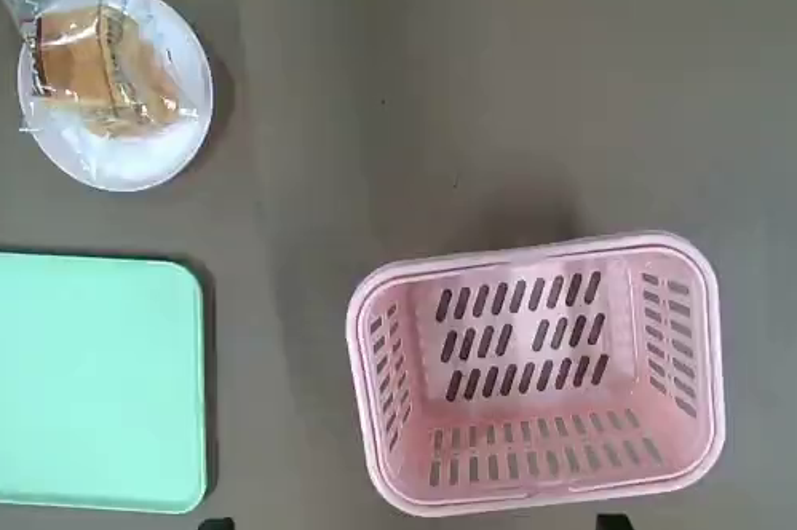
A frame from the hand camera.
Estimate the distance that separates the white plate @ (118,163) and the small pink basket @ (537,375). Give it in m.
Around 0.457 metres.
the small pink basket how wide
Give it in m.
Around 0.273 metres.
